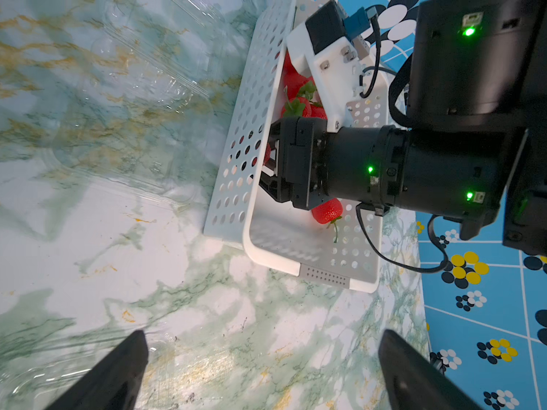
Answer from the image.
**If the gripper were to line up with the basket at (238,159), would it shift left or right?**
left

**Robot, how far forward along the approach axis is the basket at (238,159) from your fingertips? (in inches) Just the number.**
6.2

